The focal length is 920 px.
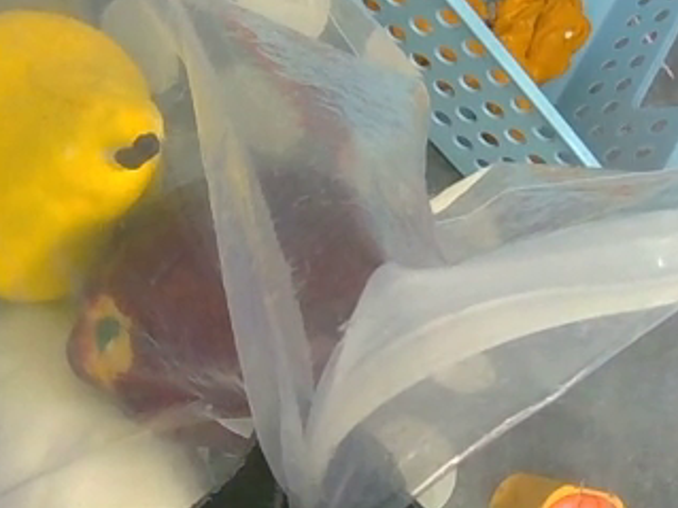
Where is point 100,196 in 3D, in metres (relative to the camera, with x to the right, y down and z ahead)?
(-0.053, -0.013, 0.204)

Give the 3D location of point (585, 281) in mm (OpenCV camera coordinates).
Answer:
(28, 3, 103)

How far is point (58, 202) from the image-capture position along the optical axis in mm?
205

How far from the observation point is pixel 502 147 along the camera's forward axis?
370 mm

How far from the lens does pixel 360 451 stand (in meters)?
0.094

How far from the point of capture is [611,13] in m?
0.458

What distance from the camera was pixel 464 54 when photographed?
333 mm

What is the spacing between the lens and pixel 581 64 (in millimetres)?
445

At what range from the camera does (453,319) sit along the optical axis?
9.9 cm

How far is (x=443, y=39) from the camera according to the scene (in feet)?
1.096

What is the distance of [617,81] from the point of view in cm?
41.7

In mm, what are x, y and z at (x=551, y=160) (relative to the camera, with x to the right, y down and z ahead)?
(81, -35, 354)
